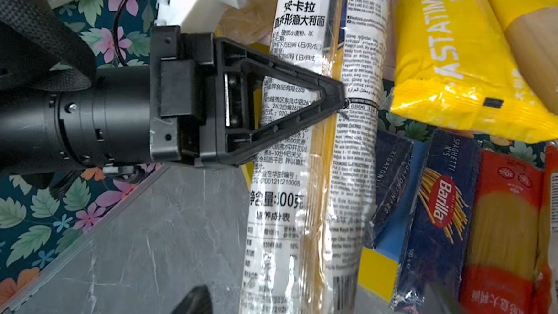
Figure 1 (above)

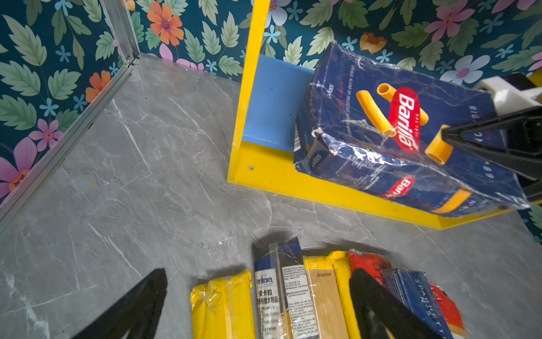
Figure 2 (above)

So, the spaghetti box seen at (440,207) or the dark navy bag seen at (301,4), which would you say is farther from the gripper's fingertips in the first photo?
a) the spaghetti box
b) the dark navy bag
a
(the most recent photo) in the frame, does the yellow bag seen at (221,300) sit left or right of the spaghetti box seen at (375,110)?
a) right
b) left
b
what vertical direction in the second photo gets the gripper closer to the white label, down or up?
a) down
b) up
a
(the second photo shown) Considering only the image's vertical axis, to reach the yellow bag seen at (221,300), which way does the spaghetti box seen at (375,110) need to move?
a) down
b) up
a
